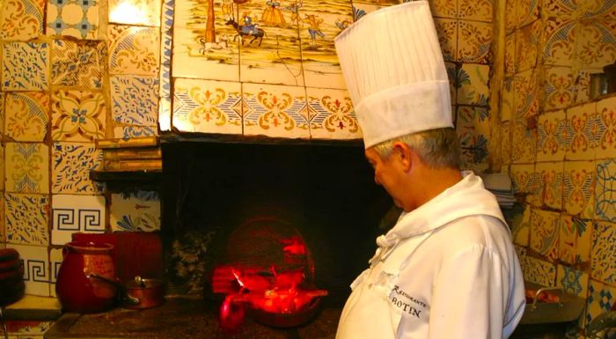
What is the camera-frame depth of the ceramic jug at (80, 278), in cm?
164.2
